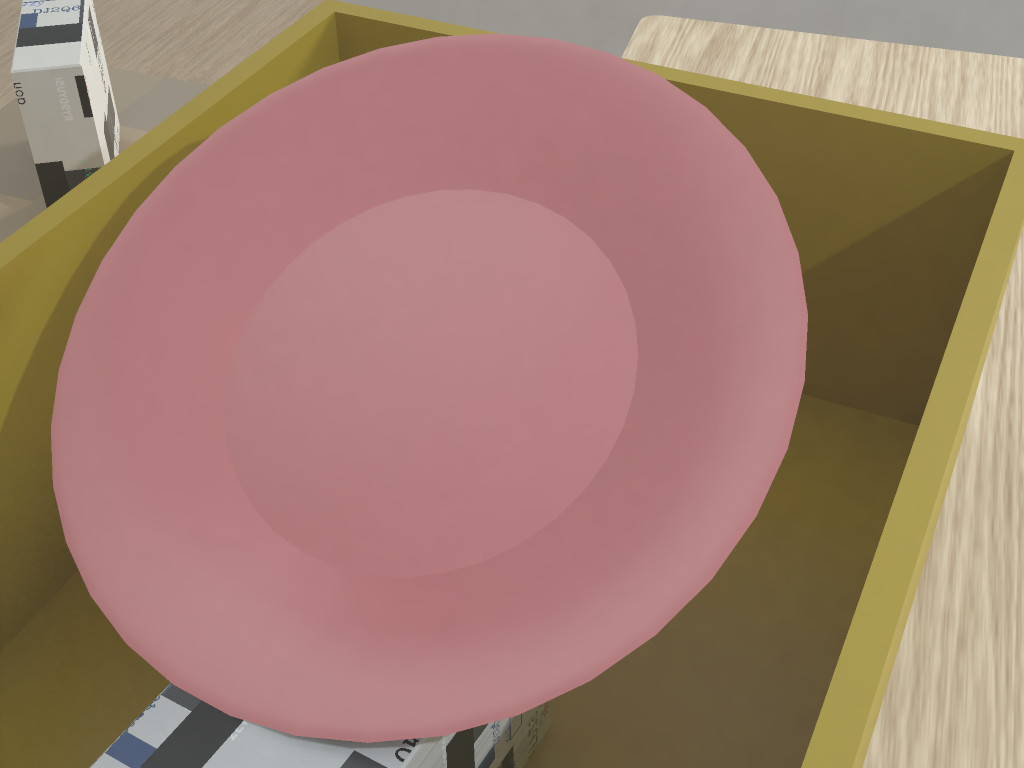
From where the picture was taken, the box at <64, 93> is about 564 millimeters away.
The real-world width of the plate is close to 199 millimeters.
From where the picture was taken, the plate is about 356 millimeters away.
